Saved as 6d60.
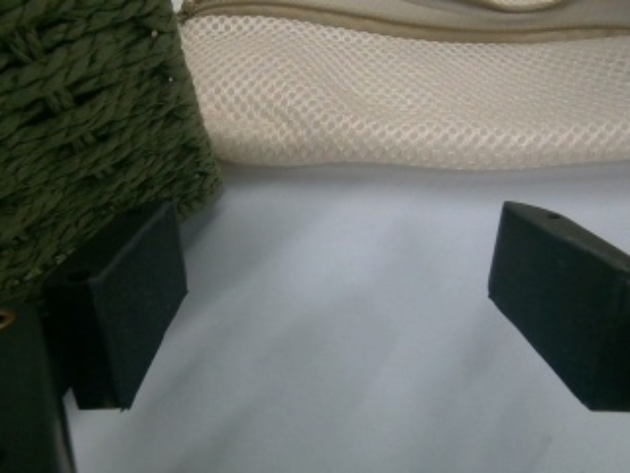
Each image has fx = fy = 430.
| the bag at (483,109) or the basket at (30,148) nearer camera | The basket |
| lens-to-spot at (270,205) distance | 14.7 cm |
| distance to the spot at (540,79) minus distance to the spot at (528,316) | 7.6 cm |
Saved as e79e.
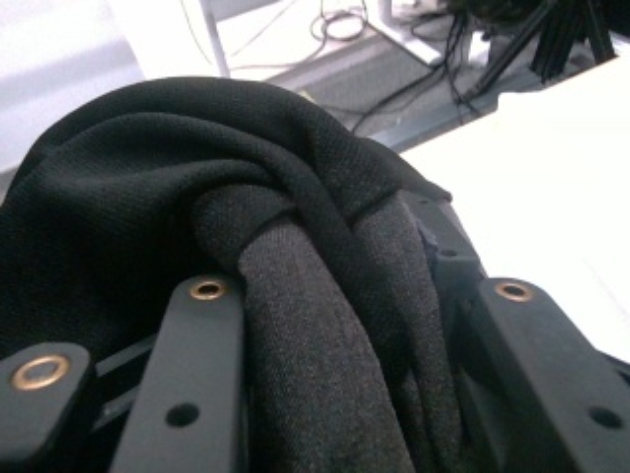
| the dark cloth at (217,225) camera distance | 8.2 cm |
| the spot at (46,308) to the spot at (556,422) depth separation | 3.9 cm |
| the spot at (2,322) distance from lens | 8.8 cm |
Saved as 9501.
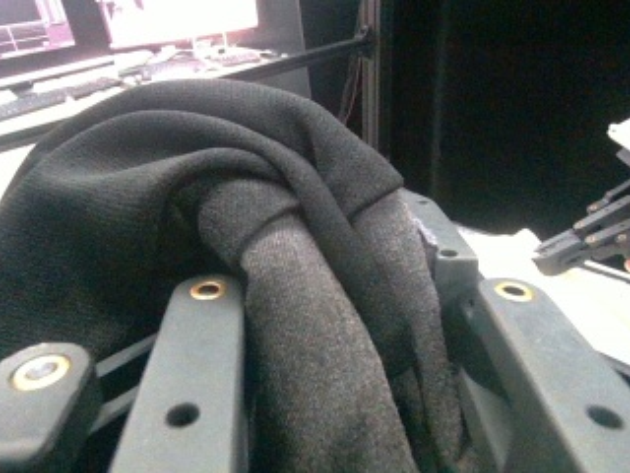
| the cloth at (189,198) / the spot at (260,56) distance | 176.3 cm |
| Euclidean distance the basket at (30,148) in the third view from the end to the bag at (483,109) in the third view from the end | 14.1 cm |
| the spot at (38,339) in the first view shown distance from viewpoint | 6.2 cm |
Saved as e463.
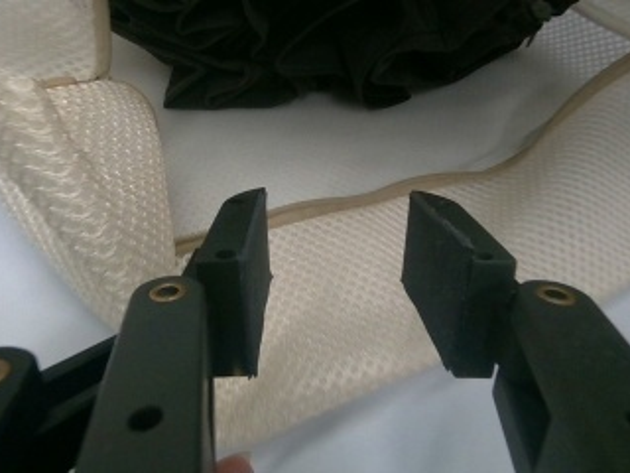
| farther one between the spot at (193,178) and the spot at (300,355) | The spot at (193,178) |
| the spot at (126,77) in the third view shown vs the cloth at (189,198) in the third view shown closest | The cloth at (189,198) in the third view shown |
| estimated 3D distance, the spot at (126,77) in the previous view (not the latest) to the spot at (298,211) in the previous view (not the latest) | 165.7 cm |
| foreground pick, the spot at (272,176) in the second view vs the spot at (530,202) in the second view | The spot at (272,176) in the second view |
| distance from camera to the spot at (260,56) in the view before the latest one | 168.8 cm |
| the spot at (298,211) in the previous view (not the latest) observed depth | 8.4 cm |
